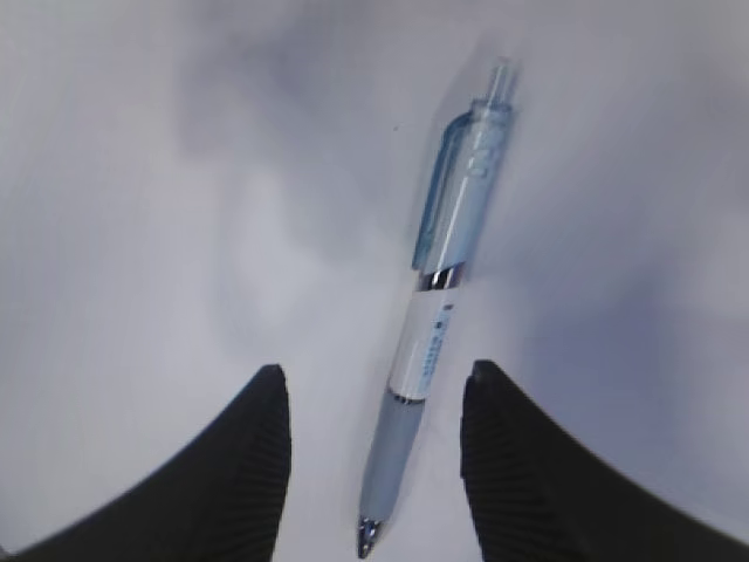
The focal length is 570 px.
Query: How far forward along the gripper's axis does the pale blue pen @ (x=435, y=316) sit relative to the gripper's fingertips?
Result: 39 mm along the approach axis.
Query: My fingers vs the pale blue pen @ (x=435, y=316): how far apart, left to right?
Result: Best guess: 19 mm to the right.
